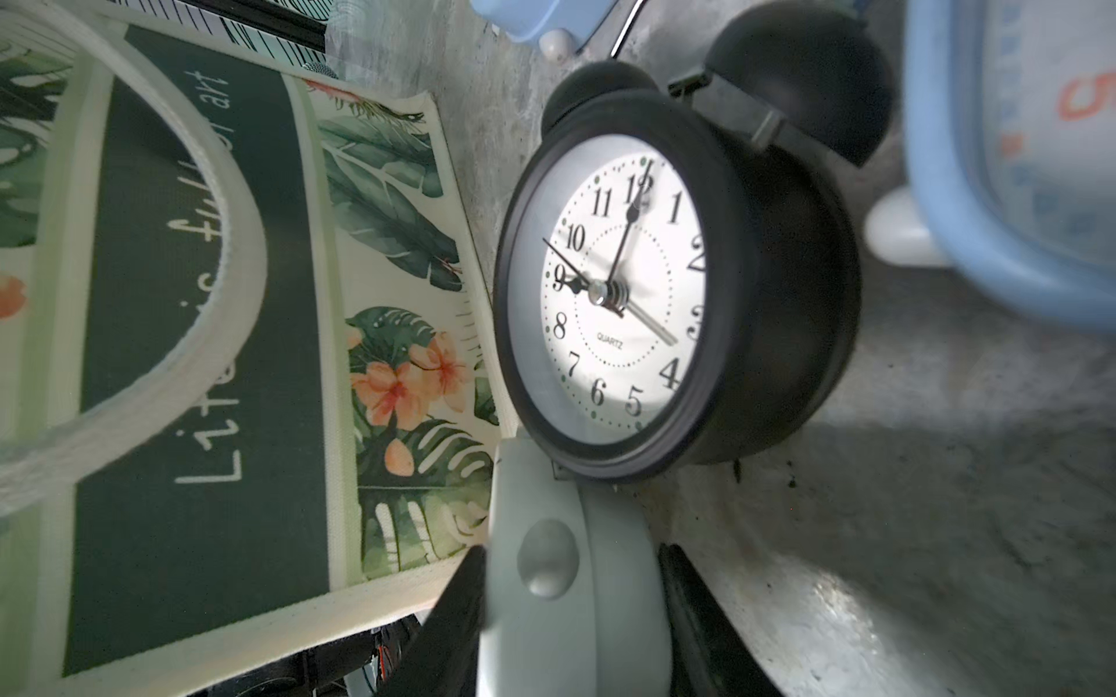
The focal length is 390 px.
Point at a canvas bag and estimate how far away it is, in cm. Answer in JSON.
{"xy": [192, 564], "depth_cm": 11.8}
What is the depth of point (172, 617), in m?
0.113
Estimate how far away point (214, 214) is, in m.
0.151
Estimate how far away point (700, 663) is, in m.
0.065
